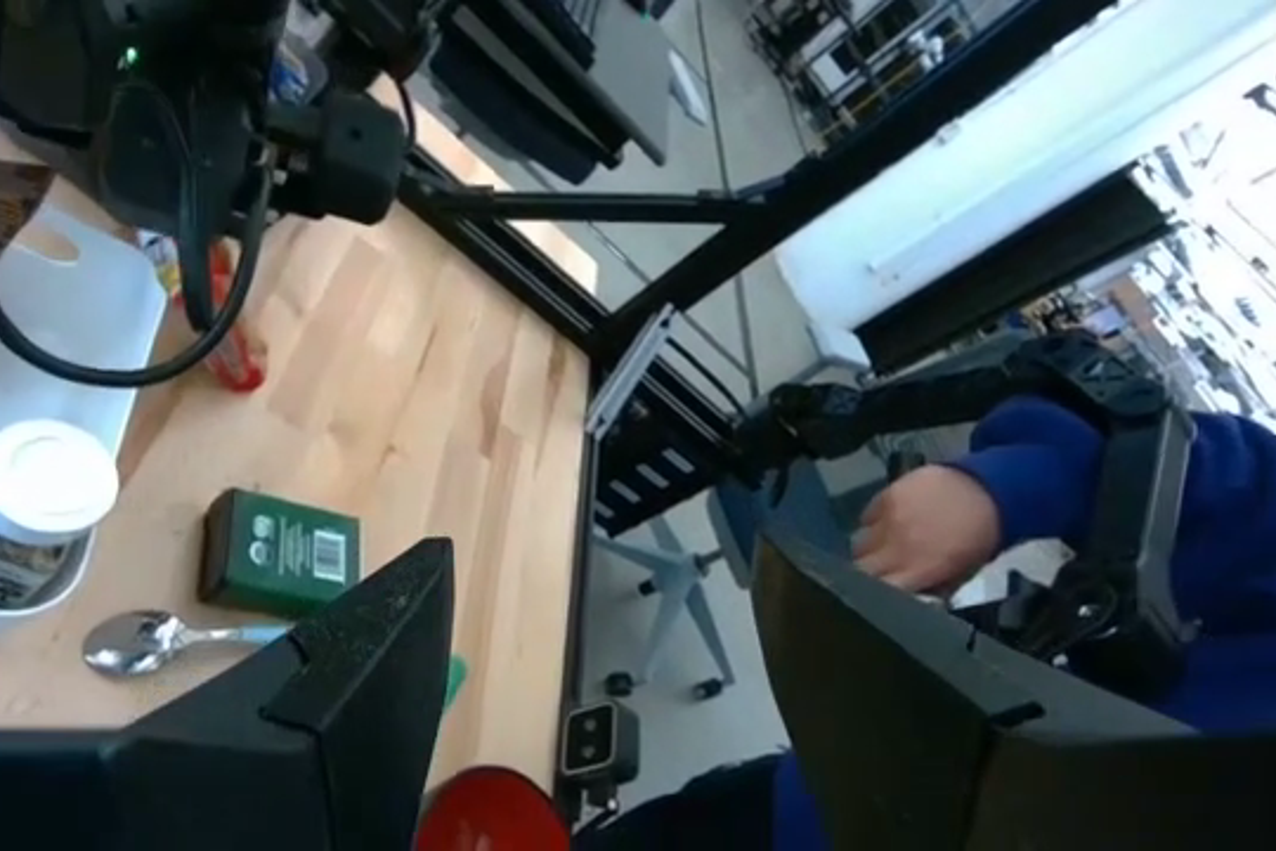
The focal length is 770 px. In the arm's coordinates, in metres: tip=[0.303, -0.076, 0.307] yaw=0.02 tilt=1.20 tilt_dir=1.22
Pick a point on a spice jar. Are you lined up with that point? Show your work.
Spice jar: at (8, 535)
Spot straight below the gripper: below the picture
Error right in the picture ≈ -0.056 m
Error up in the picture ≈ 0.084 m
Picture right, in the arm's axes = (cos(yaw), sin(yaw)) = (cos(0.02), sin(0.02)) = (1.000, 0.020)
Picture up, in the arm's axes = (-sin(yaw), cos(yaw)) = (-0.020, 1.000)
Move = error right × picture right + error up × picture up = -0.056 × (1.000, 0.020) + 0.084 × (-0.020, 1.000) = (-0.058, 0.083) m
Goal = tip + move = (0.303, -0.076) + (-0.058, 0.083) = (0.245, 0.007) m
Distance to move = √((-0.058)² + 0.083²) = 0.101 m
Lined up (within 0.02 m)? 0.101 ≥ 0.02, so no
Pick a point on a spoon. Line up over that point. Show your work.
Spoon: at (140, 639)
Spot straight below the gripper: below the picture
Error right in the picture ≈ 0.018 m
Error up in the picture ≈ 0.105 m
Picture right, in the arm's axes = (cos(yaw), sin(yaw)) = (cos(0.02), sin(0.02)) = (1.000, 0.020)
Picture up, in the arm's axes = (-sin(yaw), cos(yaw)) = (-0.020, 1.000)
Move = error right × picture right + error up × picture up = 0.018 × (1.000, 0.020) + 0.105 × (-0.020, 1.000) = (0.016, 0.105) m
Goal = tip + move = (0.303, -0.076) + (0.016, 0.105) = (0.319, 0.029) m
Distance to move = √(0.016² + 0.105²) = 0.106 m
Lined up before moving (within 0.02 m)? 0.106 ≥ 0.02, so no
